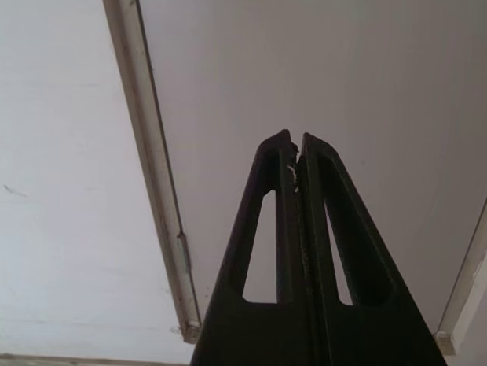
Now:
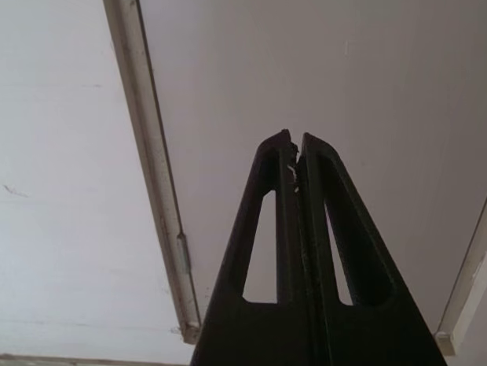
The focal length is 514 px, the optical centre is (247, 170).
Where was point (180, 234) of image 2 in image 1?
[179, 233]
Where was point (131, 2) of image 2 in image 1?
[130, 2]
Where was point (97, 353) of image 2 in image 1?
[97, 353]
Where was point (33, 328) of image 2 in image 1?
[33, 328]
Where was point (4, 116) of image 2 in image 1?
[3, 115]
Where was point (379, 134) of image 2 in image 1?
[379, 133]
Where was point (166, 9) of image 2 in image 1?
[166, 8]
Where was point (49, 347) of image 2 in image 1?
[49, 347]
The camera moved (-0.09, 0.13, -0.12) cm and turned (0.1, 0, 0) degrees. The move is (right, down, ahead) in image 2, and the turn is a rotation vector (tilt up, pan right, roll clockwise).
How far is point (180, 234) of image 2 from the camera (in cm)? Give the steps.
Match in image 1: (179, 233)
Lens distortion: small
Without the rotation = (179, 233) rotated by (-0.1, 0, 0) degrees = (179, 234)
Shift in x = 179 − 180 = -1 px, too small to triangulate
Depth by eye ≈ 92.3 cm
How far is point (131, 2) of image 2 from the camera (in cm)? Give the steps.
Match in image 1: (130, 2)
Lens distortion: small
Without the rotation = (130, 2) rotated by (-0.1, 0, 0) degrees = (130, 3)
Shift in x = 130 − 131 = -1 px, too small to triangulate
Depth by eye ≈ 64.1 cm
